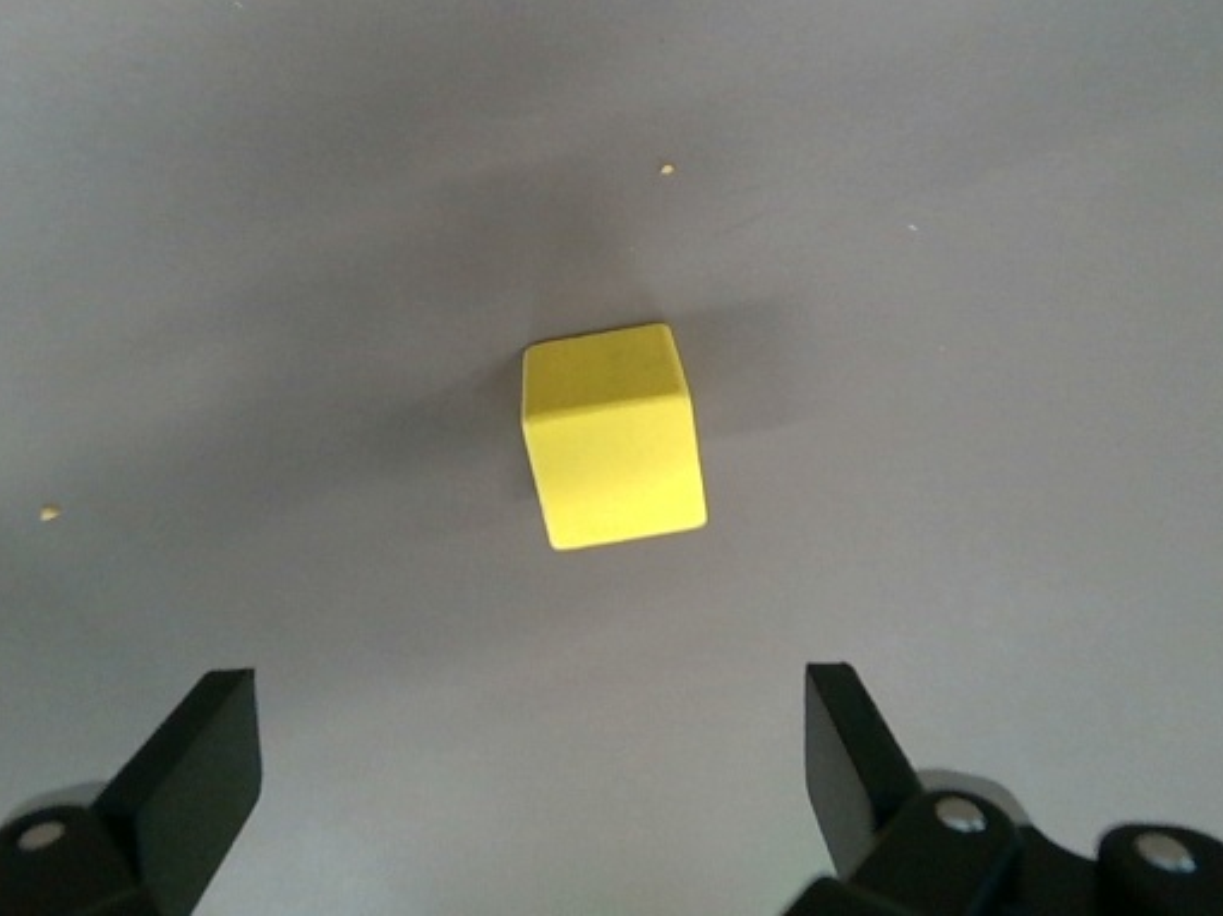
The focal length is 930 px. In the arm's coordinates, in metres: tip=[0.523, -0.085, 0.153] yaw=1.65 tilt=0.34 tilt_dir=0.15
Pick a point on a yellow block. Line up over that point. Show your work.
Yellow block: at (612, 437)
Spot straight below the gripper: (541, 315)
Gap right in the image ~ 0.020 m
Gap up in the image ~ -0.016 m
Image right, in the arm's axes = (cos(yaw), sin(yaw)) = (cos(1.65), sin(1.65)) = (-0.079, 0.997)
Image up, in the arm's axes = (-sin(yaw), cos(yaw)) = (-0.997, -0.079)
Move = gap right * image right + gap up * image up = 0.020 * (-0.079, 0.997) + (-0.016) * (-0.997, -0.079) = (0.014, 0.021) m
New position = tip + move = (0.523, -0.085) + (0.014, 0.021) = (0.537, -0.064) m
Length of the move = sqrt(0.014**2 + 0.021**2) = 0.025 m
Lined up before the move (within 0.02 m)? 0.025 >= 0.02, so no
